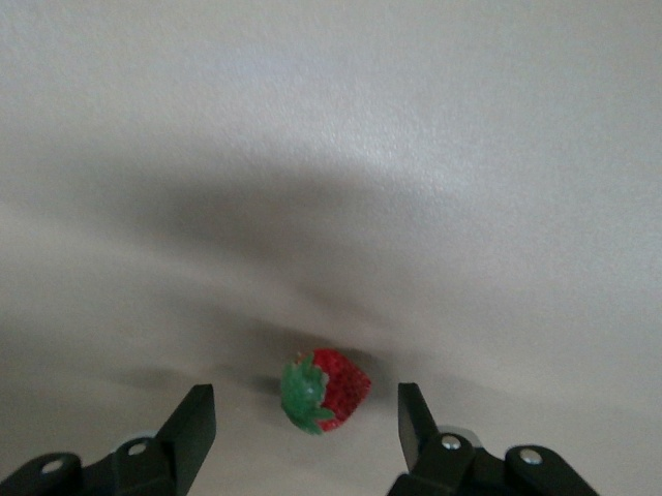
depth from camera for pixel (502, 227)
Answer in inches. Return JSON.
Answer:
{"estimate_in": 6.4}
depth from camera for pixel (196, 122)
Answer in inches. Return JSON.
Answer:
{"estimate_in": 6.0}
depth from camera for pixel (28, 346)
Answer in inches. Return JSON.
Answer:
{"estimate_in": 6.5}
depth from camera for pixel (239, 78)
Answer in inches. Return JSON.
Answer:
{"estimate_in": 5.9}
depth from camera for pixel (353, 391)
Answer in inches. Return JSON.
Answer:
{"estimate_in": 6.2}
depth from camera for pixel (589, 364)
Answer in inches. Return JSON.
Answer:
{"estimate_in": 7.0}
